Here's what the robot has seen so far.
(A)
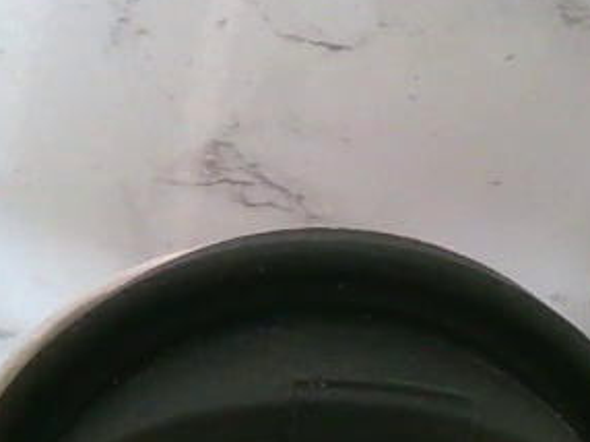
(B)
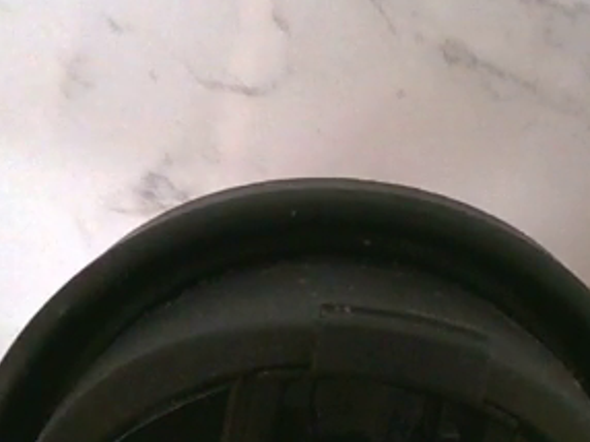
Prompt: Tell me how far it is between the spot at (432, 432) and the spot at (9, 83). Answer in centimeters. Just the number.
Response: 20.2

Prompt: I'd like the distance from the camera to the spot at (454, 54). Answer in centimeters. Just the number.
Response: 24.4

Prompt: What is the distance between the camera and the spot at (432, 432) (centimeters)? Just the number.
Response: 7.9

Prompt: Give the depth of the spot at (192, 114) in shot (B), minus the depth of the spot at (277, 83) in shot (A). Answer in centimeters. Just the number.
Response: 3.8

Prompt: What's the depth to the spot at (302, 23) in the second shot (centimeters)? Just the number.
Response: 24.5

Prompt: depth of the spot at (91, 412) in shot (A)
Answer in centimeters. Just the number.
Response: 8.5

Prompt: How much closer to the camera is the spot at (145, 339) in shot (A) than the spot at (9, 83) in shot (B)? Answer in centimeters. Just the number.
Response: 15.6

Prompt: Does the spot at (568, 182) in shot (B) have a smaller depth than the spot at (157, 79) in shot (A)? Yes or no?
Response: no

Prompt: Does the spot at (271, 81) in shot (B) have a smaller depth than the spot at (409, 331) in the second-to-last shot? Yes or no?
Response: no

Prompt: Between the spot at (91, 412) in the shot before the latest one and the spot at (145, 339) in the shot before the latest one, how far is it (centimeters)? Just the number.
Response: 1.0

